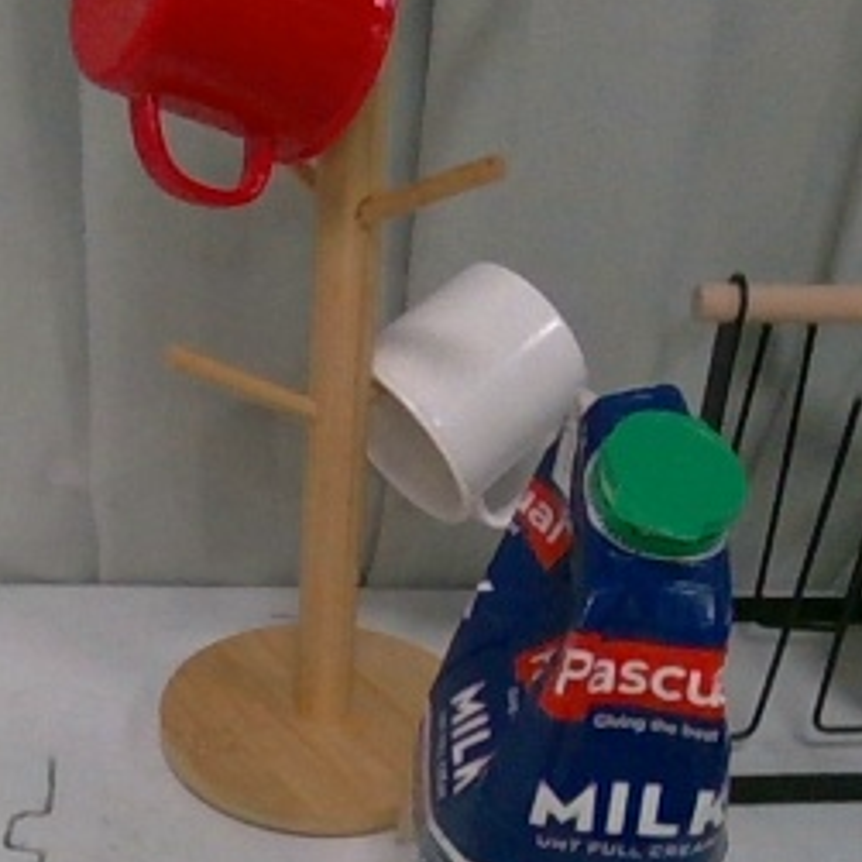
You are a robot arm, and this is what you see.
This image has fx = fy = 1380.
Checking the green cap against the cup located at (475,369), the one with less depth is the green cap.
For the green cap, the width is 3.0 cm.
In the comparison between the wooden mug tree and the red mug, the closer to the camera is the red mug.
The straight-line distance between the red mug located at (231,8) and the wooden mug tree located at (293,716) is 27.0 cm.
